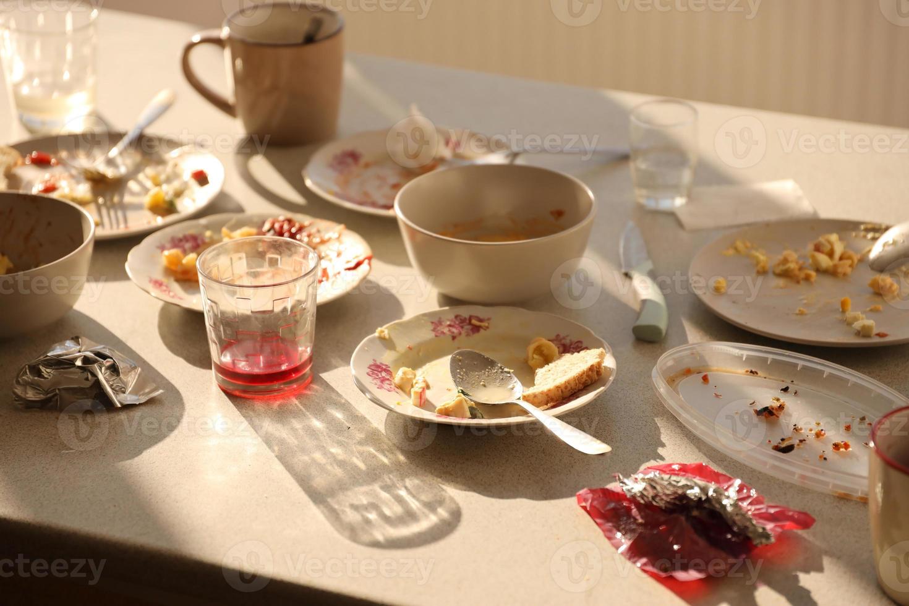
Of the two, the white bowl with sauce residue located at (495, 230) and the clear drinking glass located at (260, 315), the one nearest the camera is the clear drinking glass.
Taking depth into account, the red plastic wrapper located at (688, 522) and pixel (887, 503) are 11.1 cm apart.
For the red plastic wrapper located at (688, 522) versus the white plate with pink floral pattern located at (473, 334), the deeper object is the white plate with pink floral pattern.
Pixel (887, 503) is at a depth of 75.3 cm.
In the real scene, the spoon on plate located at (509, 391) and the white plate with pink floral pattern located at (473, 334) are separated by 8.2 cm, point to point.
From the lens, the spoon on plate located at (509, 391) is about 90.8 cm away.
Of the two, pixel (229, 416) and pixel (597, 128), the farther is pixel (597, 128).
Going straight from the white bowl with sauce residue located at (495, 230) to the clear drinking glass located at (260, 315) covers 24.5 cm.
